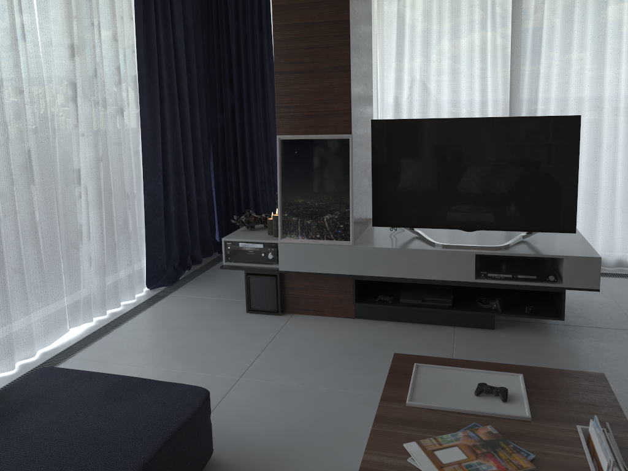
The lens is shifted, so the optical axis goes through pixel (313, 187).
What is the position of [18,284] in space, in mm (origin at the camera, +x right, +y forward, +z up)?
(-1638, 2999, -538)

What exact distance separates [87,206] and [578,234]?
3210 mm

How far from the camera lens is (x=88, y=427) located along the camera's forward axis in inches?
72.3

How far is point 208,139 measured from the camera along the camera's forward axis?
5.16m

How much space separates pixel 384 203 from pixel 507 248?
2.62 ft

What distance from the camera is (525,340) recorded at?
10.4 ft

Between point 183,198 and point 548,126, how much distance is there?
290 centimetres

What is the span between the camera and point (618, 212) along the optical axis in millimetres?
4396

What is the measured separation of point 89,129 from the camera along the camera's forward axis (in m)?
3.55

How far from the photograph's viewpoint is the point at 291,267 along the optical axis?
3.56 metres

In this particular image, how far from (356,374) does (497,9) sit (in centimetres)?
319

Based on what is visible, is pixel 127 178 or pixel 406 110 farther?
pixel 406 110

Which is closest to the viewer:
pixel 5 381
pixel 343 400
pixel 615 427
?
pixel 615 427

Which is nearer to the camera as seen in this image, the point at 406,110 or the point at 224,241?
the point at 224,241

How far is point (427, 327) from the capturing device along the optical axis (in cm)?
338

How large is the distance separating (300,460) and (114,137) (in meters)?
2.58

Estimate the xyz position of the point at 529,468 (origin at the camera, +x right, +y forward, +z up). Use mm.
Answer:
(605, 1521, -789)

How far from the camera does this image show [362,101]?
370 cm

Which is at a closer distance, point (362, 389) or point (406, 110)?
point (362, 389)

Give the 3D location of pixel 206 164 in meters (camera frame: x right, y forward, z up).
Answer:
(-1.00, 5.09, 0.21)

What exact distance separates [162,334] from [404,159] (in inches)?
73.9

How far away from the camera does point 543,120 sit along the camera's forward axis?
126 inches

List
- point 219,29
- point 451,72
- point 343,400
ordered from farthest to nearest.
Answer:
point 219,29 > point 451,72 > point 343,400
